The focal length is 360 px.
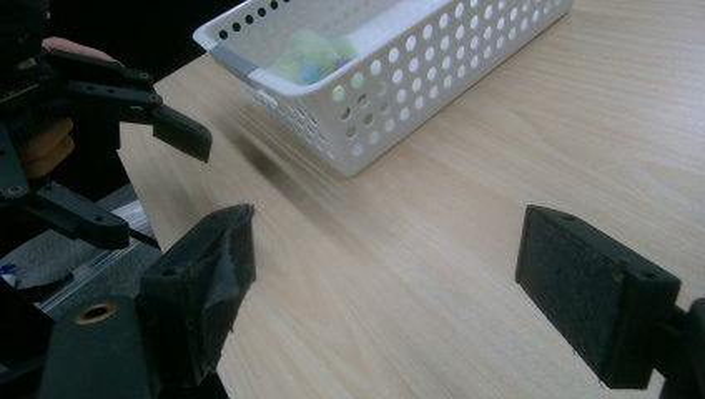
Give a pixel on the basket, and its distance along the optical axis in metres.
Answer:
(374,82), 0.226 metres

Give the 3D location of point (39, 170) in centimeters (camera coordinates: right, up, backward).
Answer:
(-18.3, 1.7, -21.0)

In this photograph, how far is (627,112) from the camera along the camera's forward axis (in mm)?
233

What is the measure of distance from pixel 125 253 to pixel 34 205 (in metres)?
1.26

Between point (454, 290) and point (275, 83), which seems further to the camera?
point (275, 83)

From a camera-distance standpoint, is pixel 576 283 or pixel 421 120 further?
pixel 421 120

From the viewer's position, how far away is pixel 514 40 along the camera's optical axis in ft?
0.95

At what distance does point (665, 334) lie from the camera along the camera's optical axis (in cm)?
6.2

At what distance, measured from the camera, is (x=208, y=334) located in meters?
0.07

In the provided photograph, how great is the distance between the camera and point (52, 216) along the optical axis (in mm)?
168

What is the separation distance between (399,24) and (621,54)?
21.7 centimetres

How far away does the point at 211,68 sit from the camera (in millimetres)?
476

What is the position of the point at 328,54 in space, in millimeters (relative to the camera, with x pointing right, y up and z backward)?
(-18, 115, -285)

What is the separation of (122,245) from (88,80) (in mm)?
118

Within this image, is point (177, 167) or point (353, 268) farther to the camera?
point (177, 167)

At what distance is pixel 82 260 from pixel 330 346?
1.46m

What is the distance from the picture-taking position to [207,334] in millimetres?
70

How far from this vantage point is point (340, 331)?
0.19 metres
